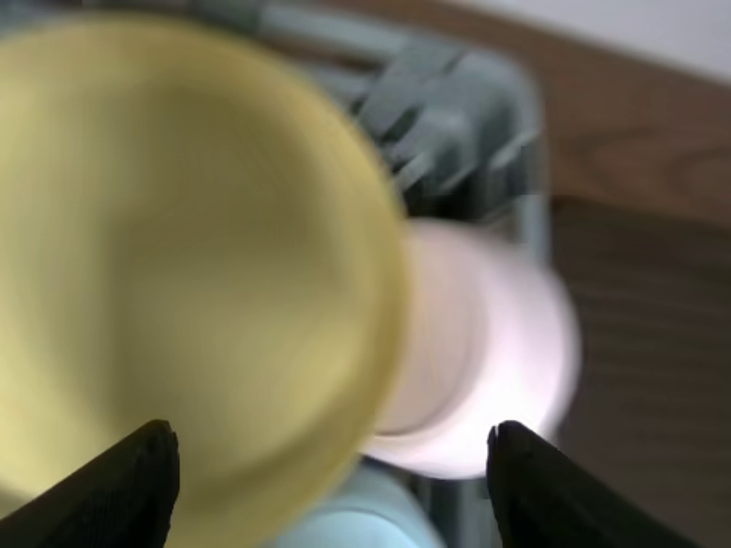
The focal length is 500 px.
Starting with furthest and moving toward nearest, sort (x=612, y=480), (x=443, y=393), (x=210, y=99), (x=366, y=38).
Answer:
1. (x=612, y=480)
2. (x=366, y=38)
3. (x=443, y=393)
4. (x=210, y=99)

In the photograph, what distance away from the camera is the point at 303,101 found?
16.1 cm

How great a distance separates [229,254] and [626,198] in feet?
1.106

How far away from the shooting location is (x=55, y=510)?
0.193 feet

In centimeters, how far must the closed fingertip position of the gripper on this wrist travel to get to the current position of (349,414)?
7.1

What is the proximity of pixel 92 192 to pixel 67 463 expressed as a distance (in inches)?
3.58

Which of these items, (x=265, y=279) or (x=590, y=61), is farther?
(x=590, y=61)

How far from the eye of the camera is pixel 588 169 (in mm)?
387

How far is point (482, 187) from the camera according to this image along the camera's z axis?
0.871ft

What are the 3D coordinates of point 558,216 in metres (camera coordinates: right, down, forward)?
(0.137, -0.041, 0.363)

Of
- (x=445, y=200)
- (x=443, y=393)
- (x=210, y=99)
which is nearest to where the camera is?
(x=210, y=99)

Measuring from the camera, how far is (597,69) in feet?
1.364

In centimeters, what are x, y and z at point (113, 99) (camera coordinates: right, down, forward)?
(-8.5, -5.9, 16.0)

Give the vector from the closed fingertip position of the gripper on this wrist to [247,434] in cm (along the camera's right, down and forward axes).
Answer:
(-3.3, 2.1, 7.2)

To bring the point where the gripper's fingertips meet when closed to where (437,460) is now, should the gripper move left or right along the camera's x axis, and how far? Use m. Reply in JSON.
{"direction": "right", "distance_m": 0.035}

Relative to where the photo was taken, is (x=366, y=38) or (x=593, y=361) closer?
(x=366, y=38)

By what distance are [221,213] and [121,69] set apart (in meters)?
0.057

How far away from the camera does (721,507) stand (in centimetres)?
35.7

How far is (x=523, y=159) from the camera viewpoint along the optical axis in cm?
24.1

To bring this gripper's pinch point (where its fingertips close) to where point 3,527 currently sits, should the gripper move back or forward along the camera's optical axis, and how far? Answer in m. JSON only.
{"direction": "back", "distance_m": 0.040}

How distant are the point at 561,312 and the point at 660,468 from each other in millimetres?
219

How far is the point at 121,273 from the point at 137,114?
2.15 inches

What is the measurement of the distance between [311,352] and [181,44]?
11.0 cm

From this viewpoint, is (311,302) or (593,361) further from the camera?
(593,361)

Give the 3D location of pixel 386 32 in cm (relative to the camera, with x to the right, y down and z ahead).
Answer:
(0.9, -11.1, 22.9)

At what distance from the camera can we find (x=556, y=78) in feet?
1.307

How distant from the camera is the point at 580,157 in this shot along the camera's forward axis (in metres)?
0.388
